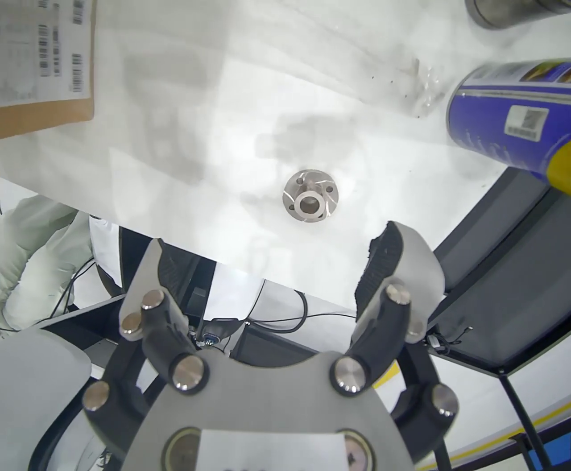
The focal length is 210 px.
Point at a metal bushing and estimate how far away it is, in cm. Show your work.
Position in the image: (310, 196)
Opposite edges: (283, 195), (338, 195)
Apparent span = 338 - 283 = 55 px
Real span ≈ 5.7 cm
Depth = focal length · real span / apparent span = 210 · 5.7 / 55 = 21.8 cm
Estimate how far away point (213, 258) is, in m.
0.296
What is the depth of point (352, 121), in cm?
18.0
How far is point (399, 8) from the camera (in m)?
0.135
